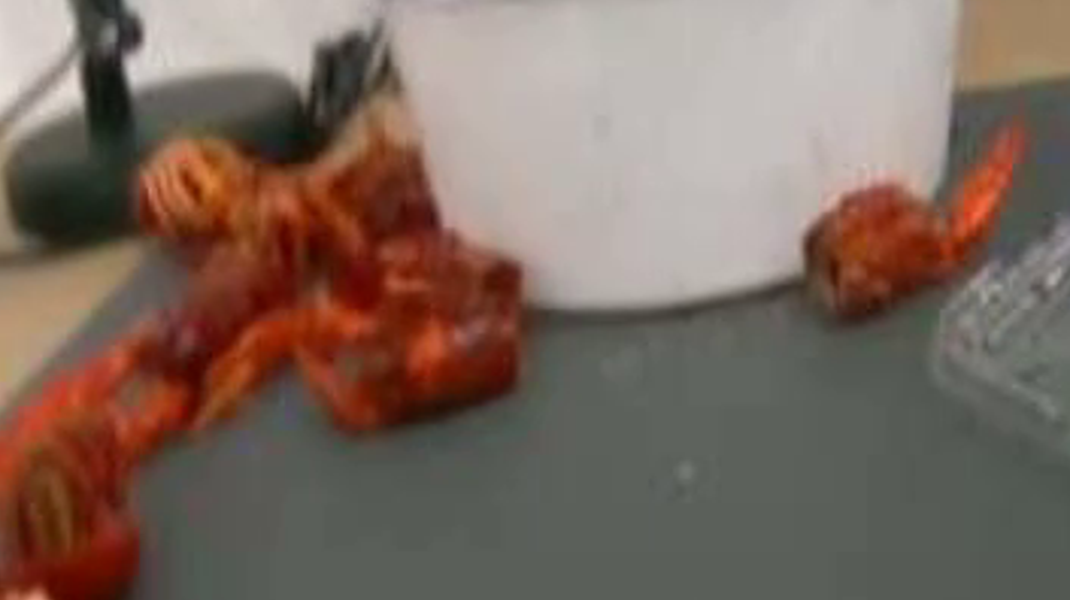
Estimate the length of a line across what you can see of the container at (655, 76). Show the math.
Real size ≈ 17.8 cm
Opposite edges: (417, 116), (955, 26)
Size in pixels = √((955 - 417)² + (116 - 26)²) = 545 px
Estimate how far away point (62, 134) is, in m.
0.71
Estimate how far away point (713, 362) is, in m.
0.45
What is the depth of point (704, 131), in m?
0.45
